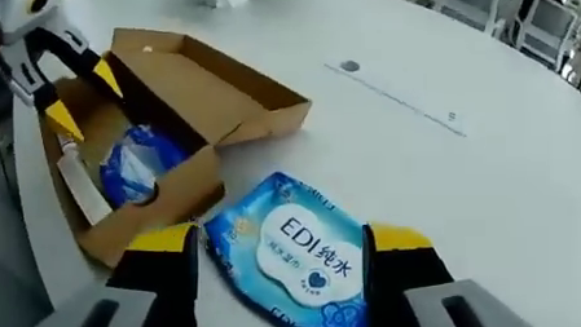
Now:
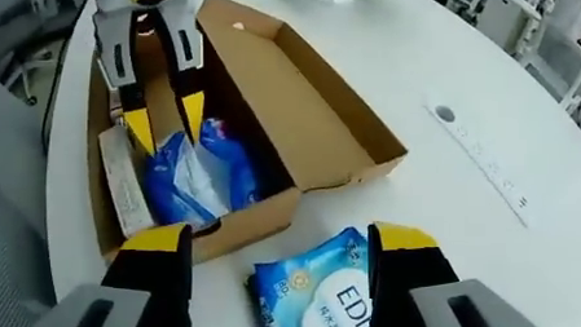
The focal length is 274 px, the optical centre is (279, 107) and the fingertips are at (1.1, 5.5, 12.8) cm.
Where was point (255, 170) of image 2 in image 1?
[180, 150]
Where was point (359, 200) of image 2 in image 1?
[281, 154]
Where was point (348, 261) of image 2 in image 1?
[281, 200]
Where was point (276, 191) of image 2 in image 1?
[193, 153]
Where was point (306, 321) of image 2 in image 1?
[261, 259]
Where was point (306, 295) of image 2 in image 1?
[253, 236]
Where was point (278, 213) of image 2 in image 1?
[204, 173]
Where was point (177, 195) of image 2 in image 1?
[127, 186]
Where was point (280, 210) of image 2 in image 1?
[204, 170]
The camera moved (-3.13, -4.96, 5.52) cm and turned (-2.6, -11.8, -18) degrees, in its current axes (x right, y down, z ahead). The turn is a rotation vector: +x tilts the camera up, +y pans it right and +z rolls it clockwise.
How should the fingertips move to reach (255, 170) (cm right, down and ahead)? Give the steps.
Match in image 1: (180, 150)
Lens distortion: small
With the camera's turn undone = (180, 150) rotated by (2.6, 11.8, 18) degrees = (234, 113)
Shift in y = 113 − 170 = -57 px
Pixels from centre = 113 − 107 = 6 px
Depth = (focal length × move down − pixels from centre × move ahead) ÷ shift = (274 × (-4.96) − 6 × 5.52) ÷ (-57) = (-1359.04 − 33.12) ÷ (-57) = -1392.16 ÷ (-57) = 24.4 cm
Right of the camera = (x − centre x) × depth ÷ focal length = (255 − 279) × 24.4 ÷ 274 = -2.1 cm
Down from the camera = (y − centre y) × depth ÷ focal length = (170 − 107) × 24.4 ÷ 274 = 5.6 cm
From the fingertips = (right, down, depth) − fingertips = (-2.1, 5.6, 24.4) − (1.1, 5.5, 12.8) = (-3.2, 0.1, 11.6) cm
Would the fingertips close on that exact spot? no
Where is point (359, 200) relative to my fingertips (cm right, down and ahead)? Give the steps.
Match in image 1: (281, 154)
Lens distortion: too large to triangulate
Estimated depth ≈ 28.7 cm
Right of the camera ≈ 9.0 cm
Down from the camera ≈ 10.5 cm
From the fingertips = (right, down, depth) − fingertips = (9.0, 10.5, 28.7) − (1.1, 5.5, 12.8) = (7.9, 5.0, 15.9) cm
Would the fingertips close on that exact spot? no
